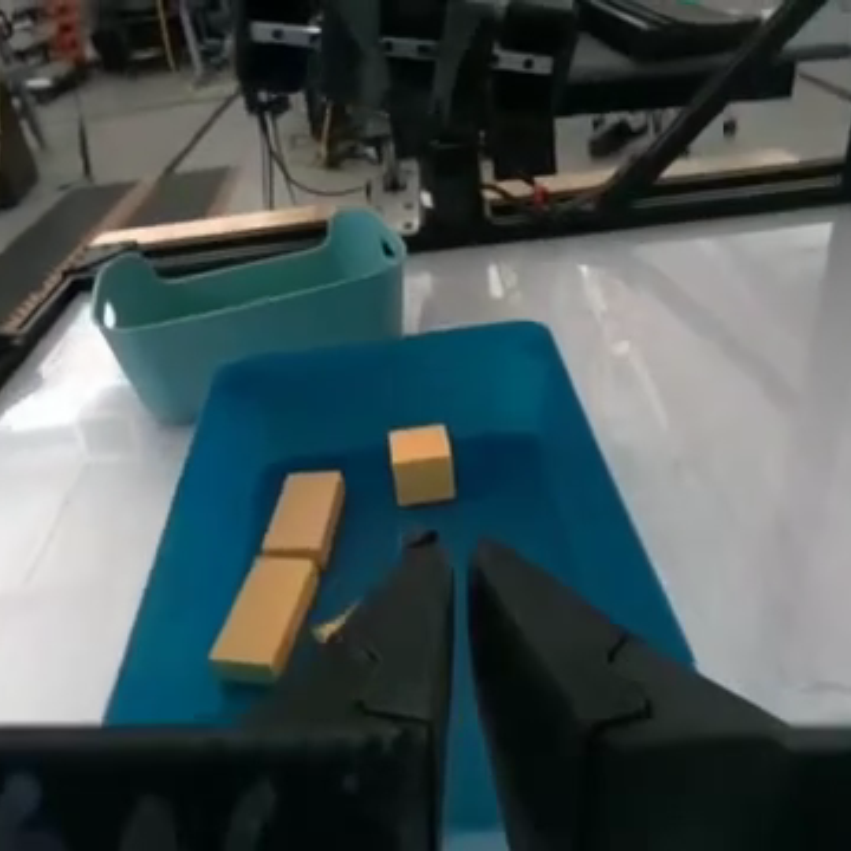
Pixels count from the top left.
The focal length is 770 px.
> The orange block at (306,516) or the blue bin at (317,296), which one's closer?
orange block
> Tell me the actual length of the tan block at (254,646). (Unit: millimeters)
63
